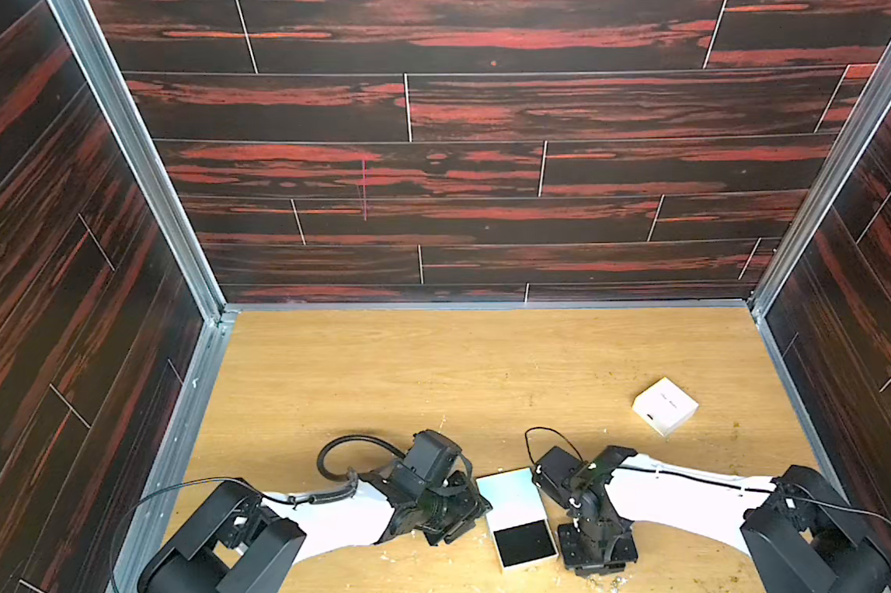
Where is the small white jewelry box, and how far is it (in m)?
(667, 407), 1.026 m
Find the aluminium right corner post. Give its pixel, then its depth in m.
(854, 140), 0.931 m
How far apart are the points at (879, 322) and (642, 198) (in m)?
0.432
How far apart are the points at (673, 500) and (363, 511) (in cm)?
32.0
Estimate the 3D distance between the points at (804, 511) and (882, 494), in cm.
54.1
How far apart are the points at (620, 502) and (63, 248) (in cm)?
81.5
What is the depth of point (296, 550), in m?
0.479
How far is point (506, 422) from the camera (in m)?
1.052
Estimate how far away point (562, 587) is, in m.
0.859
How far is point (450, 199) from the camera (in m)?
1.029
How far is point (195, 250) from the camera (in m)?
1.128
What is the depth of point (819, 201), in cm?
102.8
